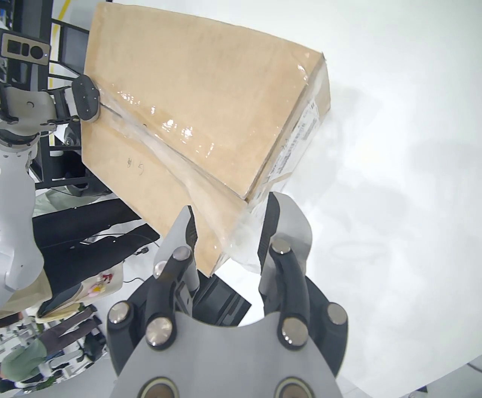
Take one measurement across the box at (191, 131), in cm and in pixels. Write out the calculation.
Real size ≈ 24.0 cm
Edges: (163, 234), (222, 23)
Size in the image = √((222 − 163)² + (234 − 23)²) = 219 px
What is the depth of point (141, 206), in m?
0.26
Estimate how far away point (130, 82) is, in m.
0.21
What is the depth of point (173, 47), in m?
0.17
